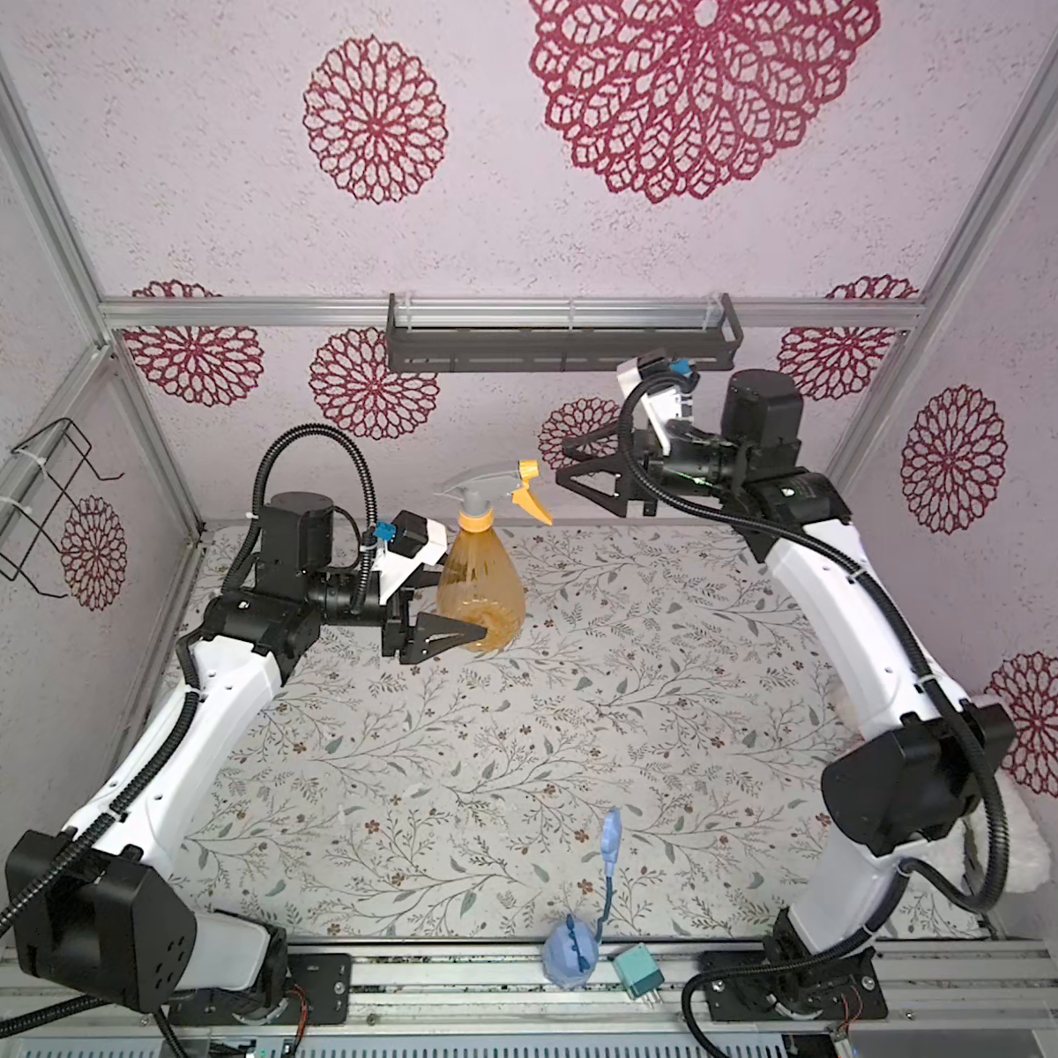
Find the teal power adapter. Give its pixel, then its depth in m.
(643, 976), 0.745 m
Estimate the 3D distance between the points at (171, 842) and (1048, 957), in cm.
98.5
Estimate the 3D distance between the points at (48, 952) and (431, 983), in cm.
47.5
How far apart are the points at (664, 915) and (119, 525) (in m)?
0.969
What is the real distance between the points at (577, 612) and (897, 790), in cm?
66.1
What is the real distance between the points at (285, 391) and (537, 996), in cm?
92.7
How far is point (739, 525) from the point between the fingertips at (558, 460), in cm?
19.2
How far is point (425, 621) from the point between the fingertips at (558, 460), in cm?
22.3
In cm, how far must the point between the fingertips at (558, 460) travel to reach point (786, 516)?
22.8
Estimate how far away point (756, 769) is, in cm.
92.7
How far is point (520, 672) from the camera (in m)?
1.036
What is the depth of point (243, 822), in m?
0.883
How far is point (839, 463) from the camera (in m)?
1.159
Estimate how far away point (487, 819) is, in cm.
88.6
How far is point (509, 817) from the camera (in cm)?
88.9
